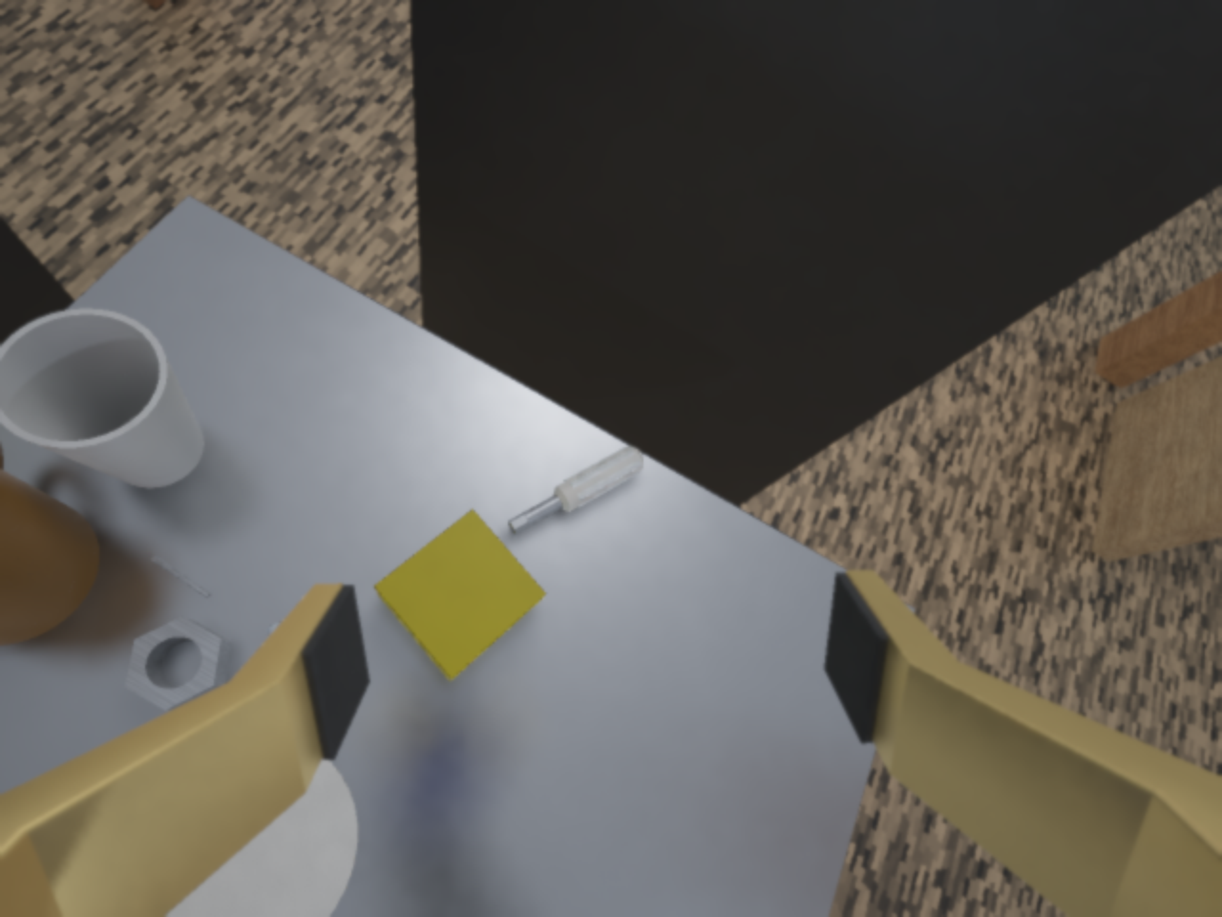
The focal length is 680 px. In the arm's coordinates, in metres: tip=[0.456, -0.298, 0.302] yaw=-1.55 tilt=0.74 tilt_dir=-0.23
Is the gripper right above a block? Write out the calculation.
Block: pixel (459, 593)
Going straight down, the gripper lands at: (482, 685)
Gap right in the image ≈ -0.016 m
Gap up in the image ≈ 0.045 m
Image right, in the arm's axes = (cos(yaw), sin(yaw)) = (cos(-1.55), sin(-1.55)) = (0.021, -1.000)
Image up, in the arm's axes = (-sin(yaw), cos(yaw)) = (1.000, 0.021)
Move = gap right × image right + gap up × image up = -0.016 × (0.021, -1.000) + 0.045 × (1.000, 0.021) = (0.045, 0.017) m
Target = tip + move = (0.456, -0.298) + (0.045, 0.017) = (0.501, -0.281) m
Distance to move = √(0.045² + 0.017²) = 0.048 m
Lined up (within 0.02 m)? 0.048 ≥ 0.02, so no
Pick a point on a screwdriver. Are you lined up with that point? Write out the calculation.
Screwdriver: pixel (583, 486)
Going straight down, the gripper lands at: (482, 685)
Gap right in the image ≈ 0.056 m
Gap up in the image ≈ 0.115 m
Image right, in the arm's axes = (cos(yaw), sin(yaw)) = (cos(-1.55), sin(-1.55)) = (0.021, -1.000)
Image up, in the arm's axes = (-sin(yaw), cos(yaw)) = (1.000, 0.021)
Move = gap right × image right + gap up × image up = 0.056 × (0.021, -1.000) + 0.115 × (1.000, 0.021) = (0.116, -0.054) m
Target = tip + move = (0.456, -0.298) + (0.116, -0.054) = (0.572, -0.352) m
Distance to move = √(0.116² + (-0.054)²) = 0.128 m
Lined up (within 0.02 m)? 0.128 ≥ 0.02, so no
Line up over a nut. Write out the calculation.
Nut: pixel (153, 658)
Going straight down, the gripper lands at: (482, 685)
Gap right in the image ≈ -0.163 m
Gap up in the image ≈ 0.016 m
Image right, in the arm's axes = (cos(yaw), sin(yaw)) = (cos(-1.55), sin(-1.55)) = (0.021, -1.000)
Image up, in the arm's axes = (-sin(yaw), cos(yaw)) = (1.000, 0.021)
Move = gap right × image right + gap up × image up = -0.163 × (0.021, -1.000) + 0.016 × (1.000, 0.021) = (0.013, 0.163) m
Target = tip + move = (0.456, -0.298) + (0.013, 0.163) = (0.469, -0.135) m
Distance to move = √(0.013² + 0.163²) = 0.164 m
Already lined up (within 0.02 m)? 0.164 ≥ 0.02, so no
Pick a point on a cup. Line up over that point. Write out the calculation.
Cup: pixel (98, 394)
Going straight down, the gripper lands at: (482, 685)
Gap right in the image ≈ -0.205 m
Gap up in the image ≈ 0.148 m
Image right, in the arm's axes = (cos(yaw), sin(yaw)) = (cos(-1.55), sin(-1.55)) = (0.021, -1.000)
Image up, in the arm's axes = (-sin(yaw), cos(yaw)) = (1.000, 0.021)
Move = gap right × image right + gap up × image up = -0.205 × (0.021, -1.000) + 0.148 × (1.000, 0.021) = (0.144, 0.208) m
Target = tip + move = (0.456, -0.298) + (0.144, 0.208) = (0.600, -0.090) m
Distance to move = √(0.144² + 0.208²) = 0.253 m
Already lined up (within 0.02 m)? 0.253 ≥ 0.02, so no
